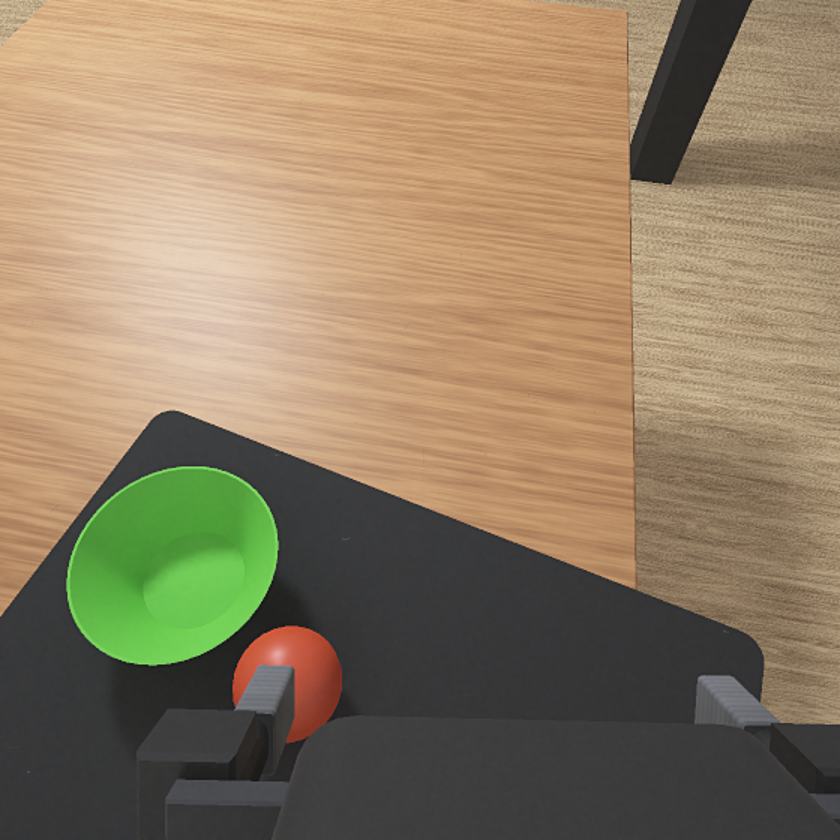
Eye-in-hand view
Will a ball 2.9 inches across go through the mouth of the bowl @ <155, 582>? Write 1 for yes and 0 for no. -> 1
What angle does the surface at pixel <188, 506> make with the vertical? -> Around 33°
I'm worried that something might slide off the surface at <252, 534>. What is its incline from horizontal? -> Around 57°
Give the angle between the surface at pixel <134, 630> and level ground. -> Around 57°
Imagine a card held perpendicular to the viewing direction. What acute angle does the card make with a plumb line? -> Around 58°
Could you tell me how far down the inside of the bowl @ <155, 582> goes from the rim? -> Around 1.5 inches
